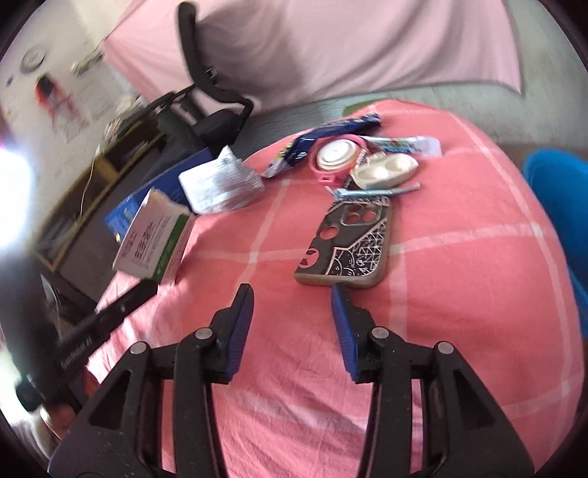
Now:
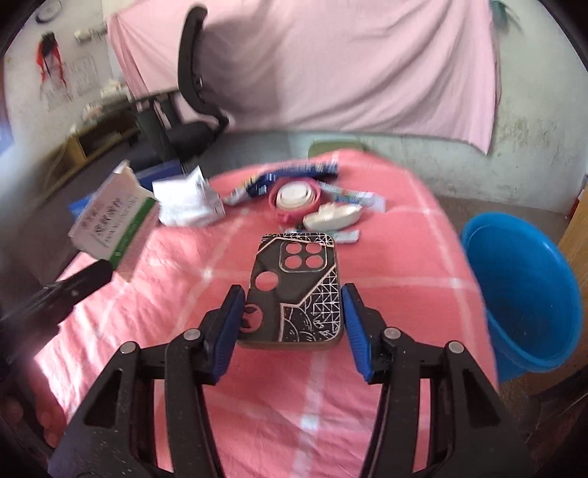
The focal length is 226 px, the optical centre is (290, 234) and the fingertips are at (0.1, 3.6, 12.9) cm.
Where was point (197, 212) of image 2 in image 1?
[234, 193]
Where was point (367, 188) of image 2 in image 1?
[415, 133]
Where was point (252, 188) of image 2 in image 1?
[289, 156]
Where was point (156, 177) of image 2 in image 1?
[185, 168]
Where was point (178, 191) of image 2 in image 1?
[208, 174]
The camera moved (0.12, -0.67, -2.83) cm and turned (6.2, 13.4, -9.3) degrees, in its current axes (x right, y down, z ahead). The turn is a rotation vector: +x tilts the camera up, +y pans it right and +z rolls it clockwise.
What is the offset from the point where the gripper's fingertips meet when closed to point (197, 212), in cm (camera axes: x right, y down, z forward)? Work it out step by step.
Match in image 1: (234, 193)
Lens distortion: too large to triangulate
Depth by eye ≈ 21.9 cm
Right of the camera ≈ -9.5 cm
Down from the camera ≈ -2.2 cm
Offset = (right, down, depth) - fingertips = (-9.5, -2.2, 21.9) - (0.1, 3.6, 12.9) = (-9.6, -5.8, 9.0) cm
Between the fingers? no
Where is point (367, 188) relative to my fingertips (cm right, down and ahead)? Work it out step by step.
Match in image 1: (415, 133)
Lens distortion: too large to triangulate
Depth by eye ≈ 23.9 cm
Right of the camera ≈ 8.6 cm
Down from the camera ≈ -5.1 cm
Offset = (right, down, depth) - fingertips = (8.6, -5.1, 23.9) - (0.1, 3.6, 12.9) = (8.5, -8.7, 11.0) cm
Between the fingers? no
